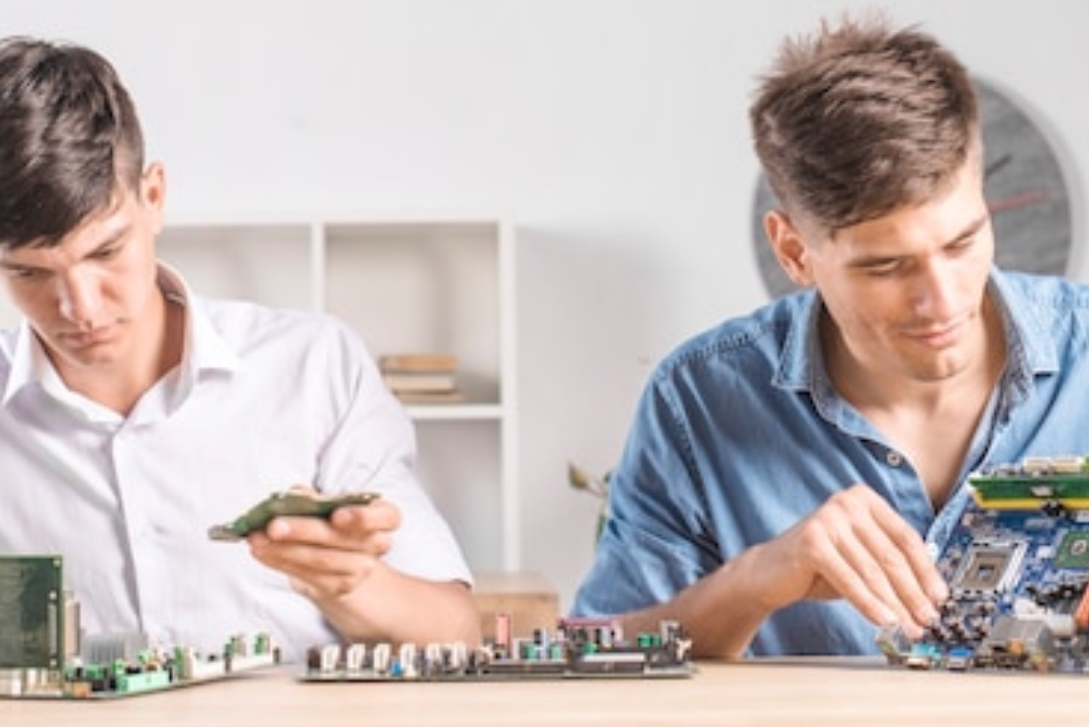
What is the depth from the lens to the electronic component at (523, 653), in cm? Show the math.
Edge pixels: (309, 653), (691, 648)
Actual size parallel to the image plane ≈ 31.3 cm
Apparent size = √((691 - 309)² + (653 - 648)²) = 382 px
Focal length ≈ 2190 px
Distance = focal length · actual size / apparent size = 2190 · 31.3 / 382 = 179.4 cm
